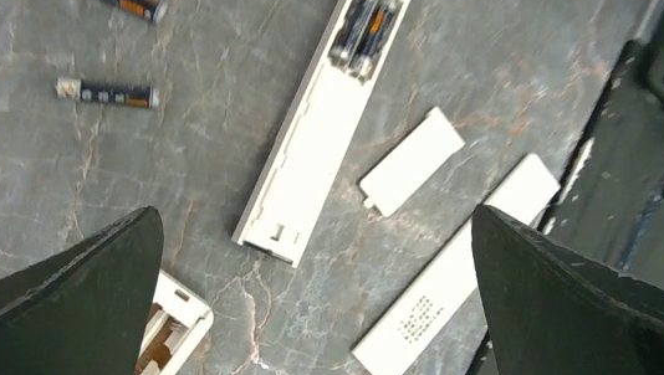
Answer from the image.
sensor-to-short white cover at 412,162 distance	0.282 metres
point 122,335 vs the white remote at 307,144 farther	The white remote at 307,144
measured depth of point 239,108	0.254 metres
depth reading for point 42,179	0.225 metres
